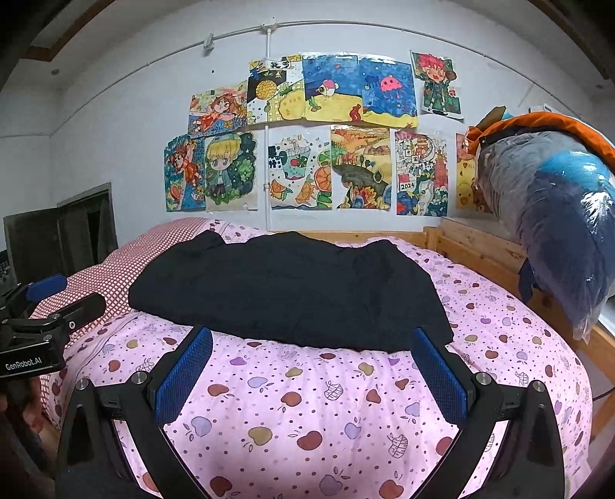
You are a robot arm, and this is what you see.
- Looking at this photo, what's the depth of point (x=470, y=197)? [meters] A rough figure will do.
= 0.89
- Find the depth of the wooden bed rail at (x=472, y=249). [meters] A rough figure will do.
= 0.66
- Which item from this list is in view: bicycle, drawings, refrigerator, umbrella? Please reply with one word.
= Drawings
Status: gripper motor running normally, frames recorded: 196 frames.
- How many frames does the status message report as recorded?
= The status message reports 196 frames recorded.
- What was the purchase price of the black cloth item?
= The purchase price of the black cloth item cannot be determined from the photo.
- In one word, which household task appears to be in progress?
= Folding
